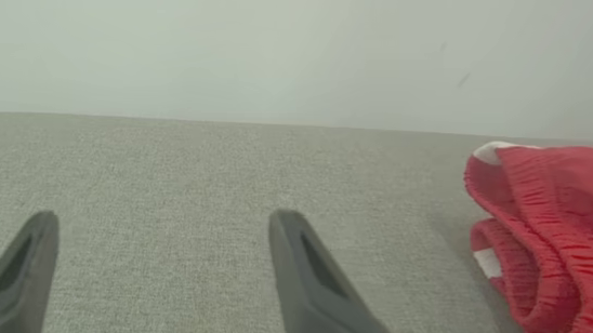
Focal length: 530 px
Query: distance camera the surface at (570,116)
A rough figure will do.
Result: about 70 cm
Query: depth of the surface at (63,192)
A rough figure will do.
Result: about 31 cm
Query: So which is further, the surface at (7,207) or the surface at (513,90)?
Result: the surface at (513,90)
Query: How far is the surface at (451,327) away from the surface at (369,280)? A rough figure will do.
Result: about 4 cm
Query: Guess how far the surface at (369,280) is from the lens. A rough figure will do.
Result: about 28 cm
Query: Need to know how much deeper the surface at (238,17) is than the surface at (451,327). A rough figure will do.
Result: about 33 cm
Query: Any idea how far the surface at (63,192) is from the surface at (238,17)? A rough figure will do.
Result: about 34 cm
